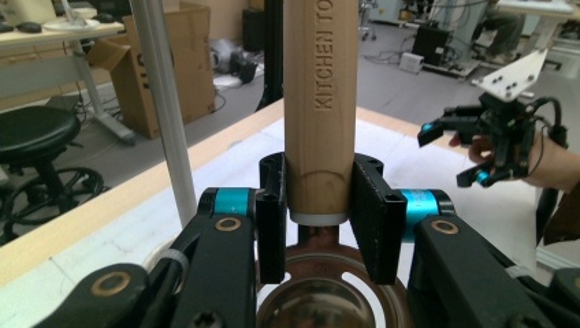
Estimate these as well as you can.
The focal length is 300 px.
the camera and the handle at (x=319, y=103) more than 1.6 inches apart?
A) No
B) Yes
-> B
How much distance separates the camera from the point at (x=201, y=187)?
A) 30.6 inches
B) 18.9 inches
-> B
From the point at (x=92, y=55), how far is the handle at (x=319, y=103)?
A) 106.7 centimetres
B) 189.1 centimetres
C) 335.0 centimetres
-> B
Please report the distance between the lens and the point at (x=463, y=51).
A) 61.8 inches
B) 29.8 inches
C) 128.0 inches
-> C
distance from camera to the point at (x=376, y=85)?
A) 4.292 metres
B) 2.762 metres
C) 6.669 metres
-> B
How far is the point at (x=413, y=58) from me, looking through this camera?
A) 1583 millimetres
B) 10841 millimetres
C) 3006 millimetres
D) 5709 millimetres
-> C
